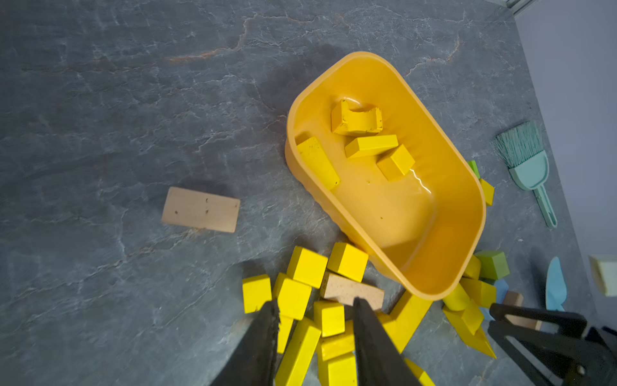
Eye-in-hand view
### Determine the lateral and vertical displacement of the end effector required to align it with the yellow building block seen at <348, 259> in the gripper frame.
To line the gripper up with the yellow building block seen at <348, 259> in its own frame, it should move 1.5 inches right and 3.0 inches down.

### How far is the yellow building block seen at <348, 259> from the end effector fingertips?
It measures 5.5 inches.

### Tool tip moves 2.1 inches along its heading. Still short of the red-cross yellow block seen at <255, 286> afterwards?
Yes

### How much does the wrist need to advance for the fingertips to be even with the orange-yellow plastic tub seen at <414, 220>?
I'd say 7.4 inches.

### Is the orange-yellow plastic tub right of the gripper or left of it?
Confirmed: right.

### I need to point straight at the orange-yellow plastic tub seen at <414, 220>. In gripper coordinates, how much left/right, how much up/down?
You'd move 5.7 inches right and 3.3 inches down.

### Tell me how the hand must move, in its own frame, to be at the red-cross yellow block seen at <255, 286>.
Move 2.0 inches left, 3.0 inches down and 3.1 inches forward.

